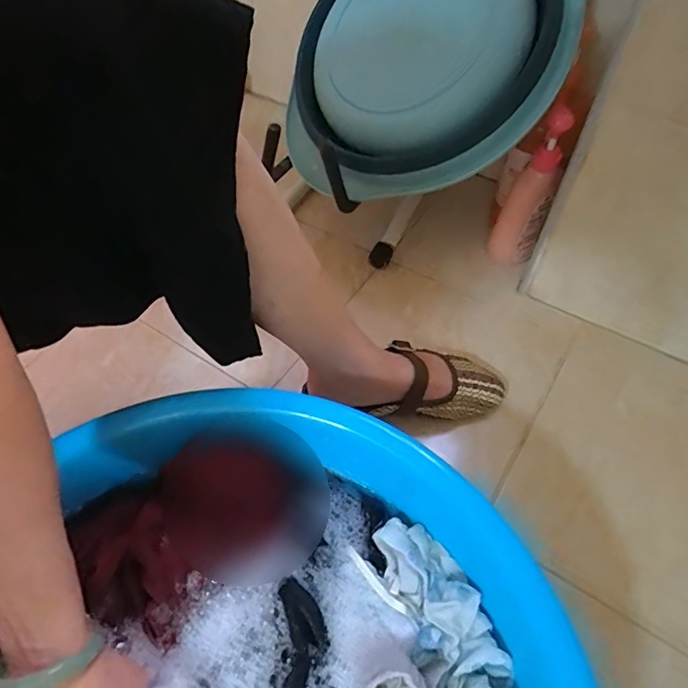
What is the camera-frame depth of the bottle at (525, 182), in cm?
70.9
